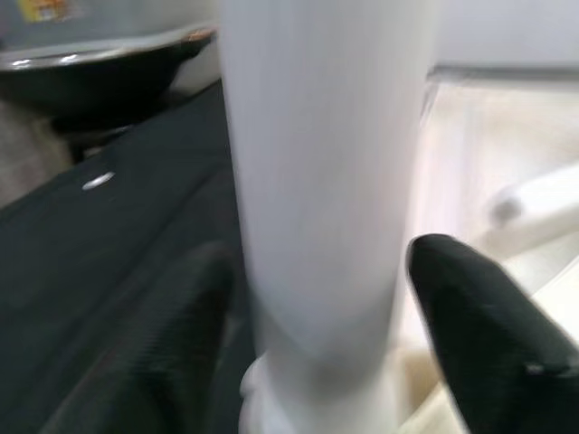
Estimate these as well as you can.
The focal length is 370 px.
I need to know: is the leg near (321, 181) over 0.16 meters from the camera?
no

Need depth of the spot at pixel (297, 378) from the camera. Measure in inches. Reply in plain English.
From the lens, the spot at pixel (297, 378) is about 3.7 inches away.

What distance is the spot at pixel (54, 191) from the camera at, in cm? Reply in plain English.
In this image, the depth of the spot at pixel (54, 191) is roughly 33.3 centimeters.

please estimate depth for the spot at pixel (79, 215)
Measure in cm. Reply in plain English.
In camera coordinates, the spot at pixel (79, 215) has a depth of 29.4 centimeters.

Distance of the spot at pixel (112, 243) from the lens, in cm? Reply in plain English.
The estimated depth of the spot at pixel (112, 243) from the camera is 25.9 centimeters.

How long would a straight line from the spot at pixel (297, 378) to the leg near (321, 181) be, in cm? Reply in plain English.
In the real scene, the spot at pixel (297, 378) and the leg near (321, 181) are separated by 5.6 centimeters, point to point.

